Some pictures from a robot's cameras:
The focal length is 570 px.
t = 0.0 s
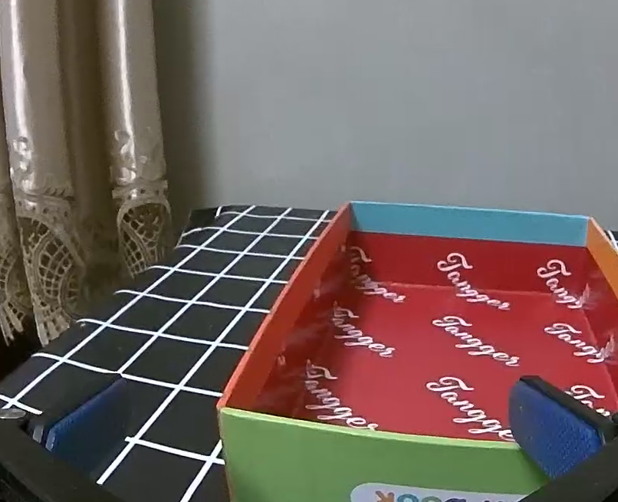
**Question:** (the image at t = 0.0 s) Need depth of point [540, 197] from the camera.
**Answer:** Approx. 0.548 metres

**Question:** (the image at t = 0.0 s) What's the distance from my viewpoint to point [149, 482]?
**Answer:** Approx. 0.221 metres

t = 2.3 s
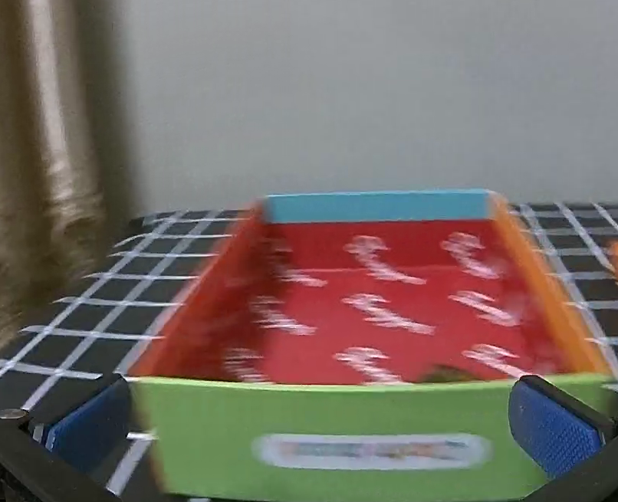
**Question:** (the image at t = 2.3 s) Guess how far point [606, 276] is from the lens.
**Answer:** Approx. 0.378 metres

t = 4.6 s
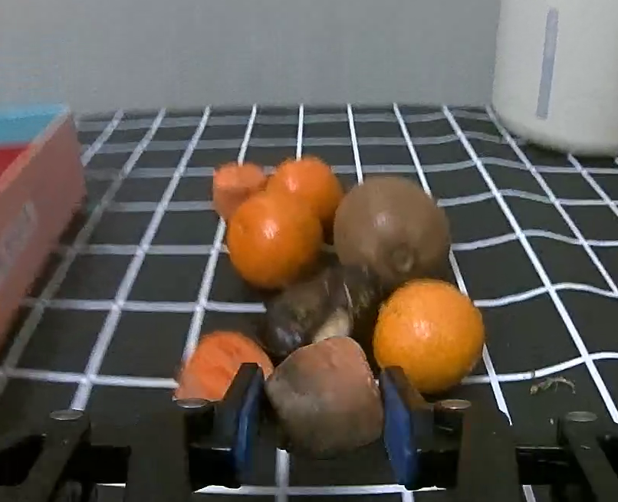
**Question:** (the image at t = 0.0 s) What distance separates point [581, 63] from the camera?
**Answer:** Approx. 0.492 metres

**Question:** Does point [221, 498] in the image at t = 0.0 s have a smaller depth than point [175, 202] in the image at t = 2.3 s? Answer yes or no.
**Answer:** Yes

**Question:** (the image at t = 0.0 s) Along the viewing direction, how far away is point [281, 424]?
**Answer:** Approx. 0.168 metres

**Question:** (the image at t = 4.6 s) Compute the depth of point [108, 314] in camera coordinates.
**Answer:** Approx. 0.246 metres

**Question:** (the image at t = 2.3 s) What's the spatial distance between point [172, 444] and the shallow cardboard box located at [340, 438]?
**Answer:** Approx. 0.064 metres

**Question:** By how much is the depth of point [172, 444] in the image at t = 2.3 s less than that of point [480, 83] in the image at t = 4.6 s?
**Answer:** 0.287 metres

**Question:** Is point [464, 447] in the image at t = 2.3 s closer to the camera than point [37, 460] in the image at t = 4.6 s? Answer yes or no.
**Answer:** No

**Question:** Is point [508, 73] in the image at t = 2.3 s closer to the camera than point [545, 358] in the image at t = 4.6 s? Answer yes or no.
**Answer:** No

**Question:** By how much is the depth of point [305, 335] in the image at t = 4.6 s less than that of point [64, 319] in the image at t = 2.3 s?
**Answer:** 0.182 metres

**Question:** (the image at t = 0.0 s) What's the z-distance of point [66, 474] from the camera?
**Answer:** Approx. 0.076 metres

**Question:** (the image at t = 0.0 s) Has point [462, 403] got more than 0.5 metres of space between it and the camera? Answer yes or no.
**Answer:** No

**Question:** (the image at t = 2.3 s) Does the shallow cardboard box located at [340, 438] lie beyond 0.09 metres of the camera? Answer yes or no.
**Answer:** Yes

